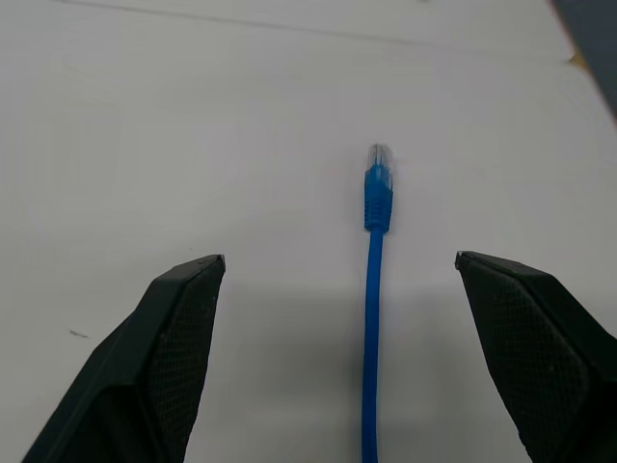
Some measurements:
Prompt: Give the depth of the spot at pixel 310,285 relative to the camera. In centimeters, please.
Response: About 14.2 cm.

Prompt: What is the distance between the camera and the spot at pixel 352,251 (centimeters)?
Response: It's roughly 15.2 cm from the lens.

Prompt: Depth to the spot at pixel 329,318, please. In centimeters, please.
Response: Somewhere near 13.6 cm.

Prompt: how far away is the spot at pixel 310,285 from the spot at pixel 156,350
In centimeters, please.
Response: Somewhere around 8.5 cm.

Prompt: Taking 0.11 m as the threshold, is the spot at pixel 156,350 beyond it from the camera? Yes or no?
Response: no

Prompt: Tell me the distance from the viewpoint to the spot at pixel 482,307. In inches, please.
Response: Somewhere near 3.5 in.

